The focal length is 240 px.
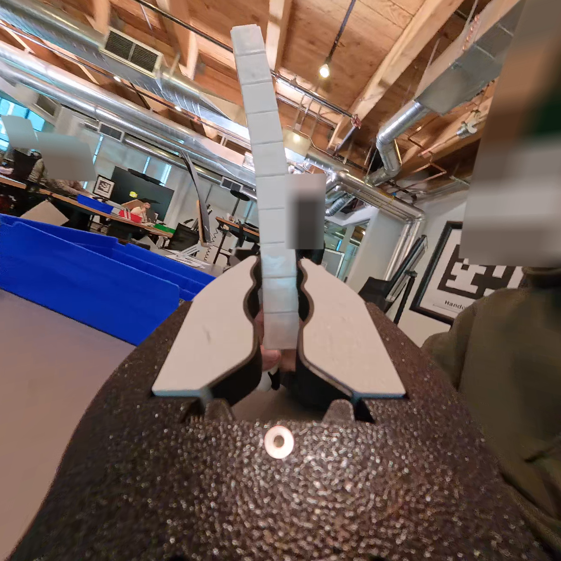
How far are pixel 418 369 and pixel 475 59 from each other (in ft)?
8.035

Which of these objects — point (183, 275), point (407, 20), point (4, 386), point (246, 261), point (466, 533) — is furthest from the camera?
point (407, 20)

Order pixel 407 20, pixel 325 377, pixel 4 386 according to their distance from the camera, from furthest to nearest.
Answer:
pixel 407 20 > pixel 4 386 > pixel 325 377

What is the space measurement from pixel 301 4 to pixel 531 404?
364.0cm

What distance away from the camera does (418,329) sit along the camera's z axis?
3.038 meters

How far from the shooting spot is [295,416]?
304 mm

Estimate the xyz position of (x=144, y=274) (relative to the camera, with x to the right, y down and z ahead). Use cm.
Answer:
(-17.6, -0.8, 30.5)

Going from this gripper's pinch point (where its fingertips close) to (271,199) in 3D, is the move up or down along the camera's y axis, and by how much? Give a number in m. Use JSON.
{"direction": "up", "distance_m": 0.036}

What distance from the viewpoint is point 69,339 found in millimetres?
284

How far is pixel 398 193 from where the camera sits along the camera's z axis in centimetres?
430.0

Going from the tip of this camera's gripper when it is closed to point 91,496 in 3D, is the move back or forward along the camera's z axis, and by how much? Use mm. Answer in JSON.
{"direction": "back", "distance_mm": 100}

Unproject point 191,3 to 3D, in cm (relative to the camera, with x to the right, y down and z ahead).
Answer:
(-107.4, -333.9, 283.3)

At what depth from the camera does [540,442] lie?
0.260 m

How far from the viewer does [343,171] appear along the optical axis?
11.694ft

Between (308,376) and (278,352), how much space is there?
151 mm

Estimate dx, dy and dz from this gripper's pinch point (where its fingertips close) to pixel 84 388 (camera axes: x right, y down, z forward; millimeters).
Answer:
(-184, 112, 79)

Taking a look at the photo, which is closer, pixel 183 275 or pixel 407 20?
pixel 183 275

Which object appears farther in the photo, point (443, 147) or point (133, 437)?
point (443, 147)

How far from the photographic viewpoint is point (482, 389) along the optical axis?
0.319 meters

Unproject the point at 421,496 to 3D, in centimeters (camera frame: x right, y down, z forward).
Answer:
(2.5, 3.8, 4.2)

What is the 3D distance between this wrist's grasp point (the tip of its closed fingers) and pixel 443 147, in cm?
390.8

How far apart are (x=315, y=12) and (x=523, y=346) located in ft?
11.614

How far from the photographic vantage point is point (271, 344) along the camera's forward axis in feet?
0.439

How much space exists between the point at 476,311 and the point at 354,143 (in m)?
4.687

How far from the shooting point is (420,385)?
0.064 meters

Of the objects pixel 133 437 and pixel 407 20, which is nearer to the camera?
pixel 133 437

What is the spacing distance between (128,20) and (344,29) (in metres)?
3.340
